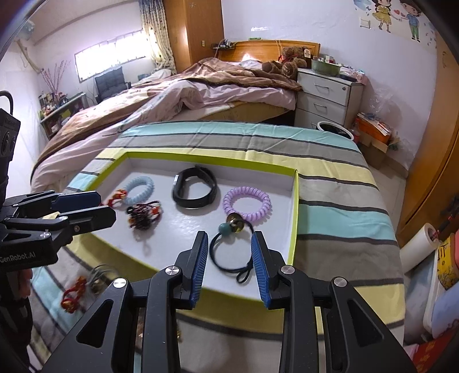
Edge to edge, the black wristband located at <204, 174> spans 5.4 cm.
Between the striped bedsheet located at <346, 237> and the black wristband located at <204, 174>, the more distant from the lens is the black wristband.
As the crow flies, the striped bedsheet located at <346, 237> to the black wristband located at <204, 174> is 19.0 cm.
